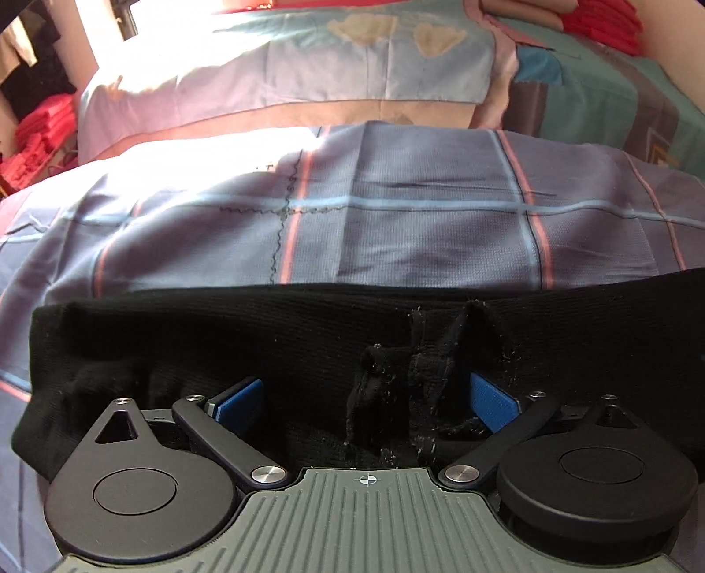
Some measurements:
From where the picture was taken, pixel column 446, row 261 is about 19 centimetres away.
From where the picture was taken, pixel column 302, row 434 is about 14 centimetres away.
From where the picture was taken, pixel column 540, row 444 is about 7 centimetres away.
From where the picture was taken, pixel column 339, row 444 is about 14 centimetres away.
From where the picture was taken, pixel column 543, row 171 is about 22 centimetres away.
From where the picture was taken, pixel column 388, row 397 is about 13 centimetres away.
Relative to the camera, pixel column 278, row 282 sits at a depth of 19 centimetres.
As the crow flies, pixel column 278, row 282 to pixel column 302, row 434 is 9 centimetres.
